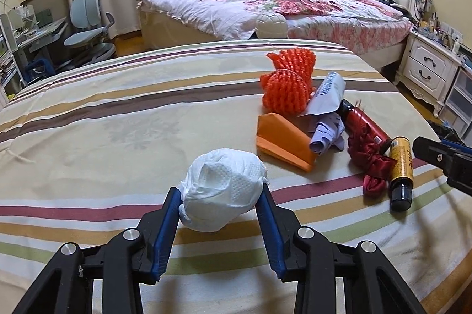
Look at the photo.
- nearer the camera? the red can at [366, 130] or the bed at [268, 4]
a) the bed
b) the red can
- b
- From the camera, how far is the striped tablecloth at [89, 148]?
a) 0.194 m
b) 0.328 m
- a
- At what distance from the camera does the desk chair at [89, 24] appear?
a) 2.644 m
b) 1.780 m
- b
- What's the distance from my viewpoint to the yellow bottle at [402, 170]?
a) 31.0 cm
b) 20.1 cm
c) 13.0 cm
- c
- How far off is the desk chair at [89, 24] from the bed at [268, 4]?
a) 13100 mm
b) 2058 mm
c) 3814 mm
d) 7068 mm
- b
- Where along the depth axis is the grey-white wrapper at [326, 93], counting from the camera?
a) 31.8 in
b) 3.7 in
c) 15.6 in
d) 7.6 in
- d
